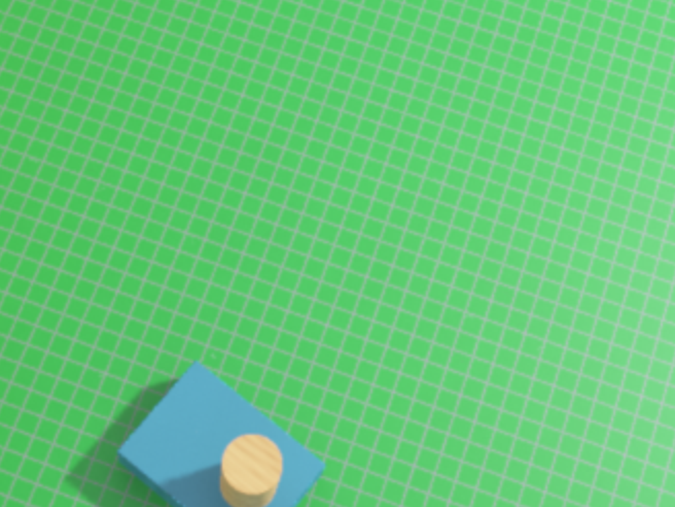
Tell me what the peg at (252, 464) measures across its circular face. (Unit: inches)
1.2
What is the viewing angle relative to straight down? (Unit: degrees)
21
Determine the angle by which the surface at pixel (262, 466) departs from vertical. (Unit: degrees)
90
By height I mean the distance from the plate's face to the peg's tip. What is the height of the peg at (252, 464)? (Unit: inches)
2.0
